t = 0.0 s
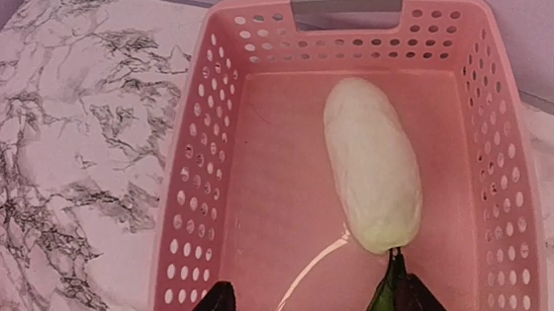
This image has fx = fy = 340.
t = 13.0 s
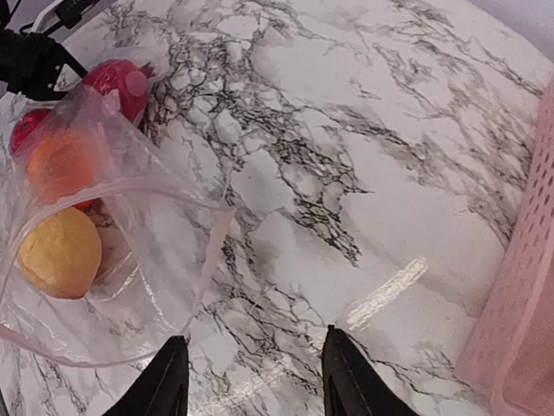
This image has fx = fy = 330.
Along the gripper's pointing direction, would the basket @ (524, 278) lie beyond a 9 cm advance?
No
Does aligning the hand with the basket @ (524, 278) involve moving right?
Yes
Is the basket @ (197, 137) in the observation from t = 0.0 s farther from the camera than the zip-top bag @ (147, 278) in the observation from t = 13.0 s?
No
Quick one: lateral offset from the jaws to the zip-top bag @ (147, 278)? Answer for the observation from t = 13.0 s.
8 cm left
